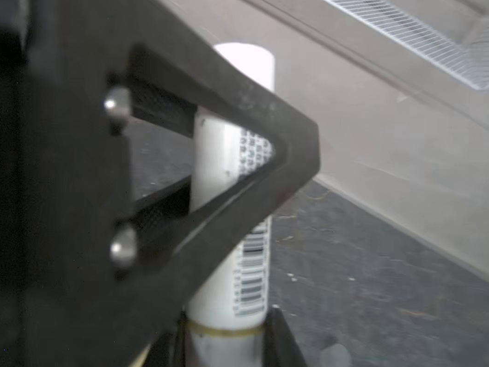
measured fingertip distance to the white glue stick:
1.5 centimeters
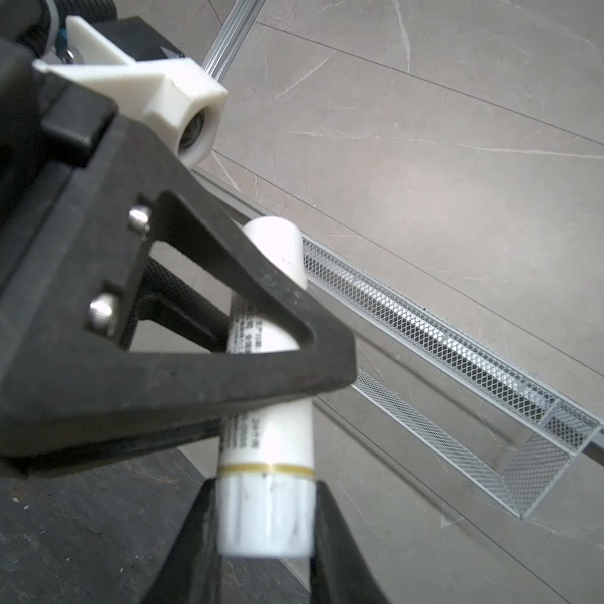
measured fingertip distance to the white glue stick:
2.0 centimeters
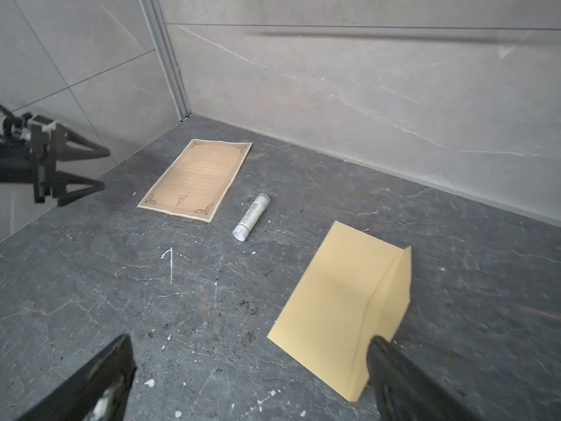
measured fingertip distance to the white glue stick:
31.5 centimeters
